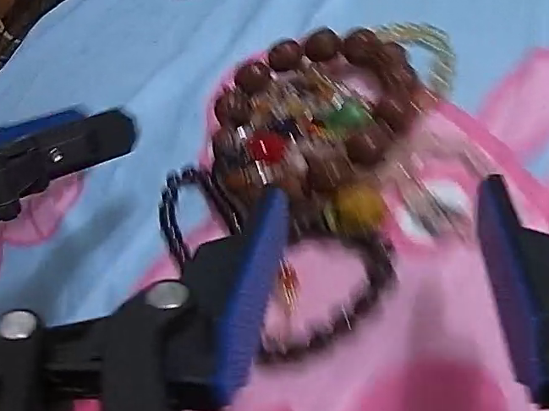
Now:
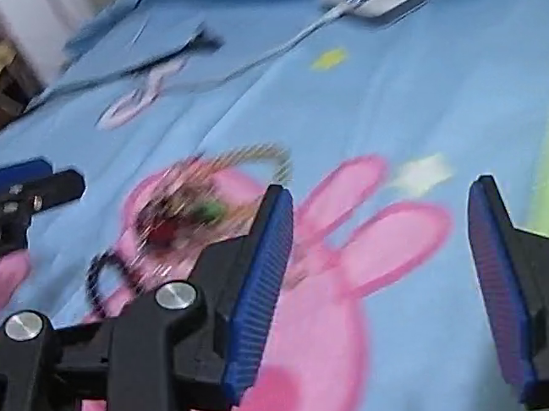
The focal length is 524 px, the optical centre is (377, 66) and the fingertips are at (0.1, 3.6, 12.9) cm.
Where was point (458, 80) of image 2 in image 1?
out of view
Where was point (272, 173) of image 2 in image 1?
[426, 60]
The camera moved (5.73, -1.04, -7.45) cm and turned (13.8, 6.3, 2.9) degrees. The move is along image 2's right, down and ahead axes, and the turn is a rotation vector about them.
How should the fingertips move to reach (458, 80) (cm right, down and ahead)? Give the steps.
Same point in image 1: out of view, so can't triangulate
Depth: about 29.4 cm
Right of the camera = (x - centre x) * depth / focal length = (458 - 377) * 29.4 / 524 = 4.5 cm
Down from the camera = (y - centre y) * depth / focal length = (80 - 66) * 29.4 / 524 = 0.8 cm
From the fingertips = (right, down, depth) - fingertips = (4.5, 0.8, 29.4) - (0.1, 3.6, 12.9) = (4.4, -2.8, 16.5) cm
If I closed now, would that point be between the fingertips? no
